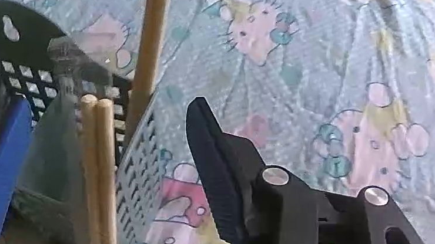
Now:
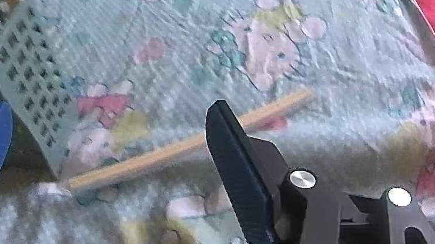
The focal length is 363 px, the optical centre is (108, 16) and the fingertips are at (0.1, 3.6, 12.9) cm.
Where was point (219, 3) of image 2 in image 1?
[330, 85]
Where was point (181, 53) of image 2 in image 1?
[285, 145]
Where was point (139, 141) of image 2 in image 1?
out of view
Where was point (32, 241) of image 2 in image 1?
out of view
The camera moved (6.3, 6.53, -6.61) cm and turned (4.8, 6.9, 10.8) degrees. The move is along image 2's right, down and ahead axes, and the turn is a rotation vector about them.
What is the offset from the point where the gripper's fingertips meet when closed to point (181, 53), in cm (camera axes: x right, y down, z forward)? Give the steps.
Same point in image 1: (285, 145)
Lens distortion: too large to triangulate
Depth ≈ 32.4 cm
Right of the camera = (x − centre x) × depth / focal length = (181 − 108) × 32.4 / 363 = 6.5 cm
Down from the camera = (y − centre y) × depth / focal length = (53 − 16) × 32.4 / 363 = 3.3 cm
Offset = (right, down, depth) − fingertips = (6.5, 3.3, 32.4) − (0.1, 3.6, 12.9) = (6.4, -0.3, 19.5) cm
Would the fingertips close on that exact spot? no
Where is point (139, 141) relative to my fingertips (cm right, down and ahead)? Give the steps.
Same point in image 1: out of view, so can't triangulate
Depth ≈ 25.0 cm
Right of the camera ≈ 2.3 cm
Down from the camera ≈ 9.0 cm
Offset = (right, down, depth) − fingertips = (2.3, 9.0, 25.0) − (0.1, 3.6, 12.9) = (2.2, 5.4, 12.1) cm
Would the fingertips close on that exact spot? no
